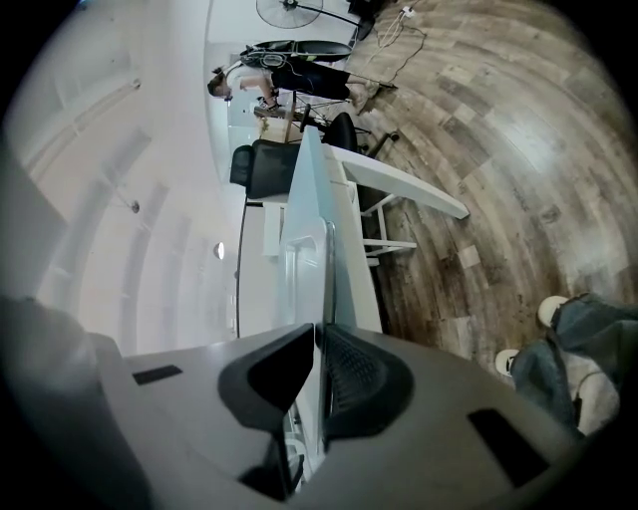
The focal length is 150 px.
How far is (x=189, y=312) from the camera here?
3.203 m

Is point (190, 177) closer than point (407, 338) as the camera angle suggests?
No

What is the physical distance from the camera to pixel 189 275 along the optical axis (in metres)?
3.473

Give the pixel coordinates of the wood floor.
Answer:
[498,149]

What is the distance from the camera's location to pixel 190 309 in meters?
3.264

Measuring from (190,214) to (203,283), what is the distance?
2175 millimetres

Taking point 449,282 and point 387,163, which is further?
point 387,163

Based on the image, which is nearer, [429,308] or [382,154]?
[429,308]

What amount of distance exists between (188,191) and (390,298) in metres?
4.884

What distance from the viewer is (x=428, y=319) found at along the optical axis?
71.3 cm

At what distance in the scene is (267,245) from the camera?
904mm

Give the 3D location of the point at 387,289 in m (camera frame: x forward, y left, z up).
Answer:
(1.035, -0.491, -0.268)

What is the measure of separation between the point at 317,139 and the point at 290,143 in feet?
3.413

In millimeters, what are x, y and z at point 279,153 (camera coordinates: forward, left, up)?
(1023, 315, 769)

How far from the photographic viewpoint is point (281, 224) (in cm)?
94.5

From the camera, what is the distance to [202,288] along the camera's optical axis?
3952 mm

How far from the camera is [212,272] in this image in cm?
454.7

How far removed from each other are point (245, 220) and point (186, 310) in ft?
13.489
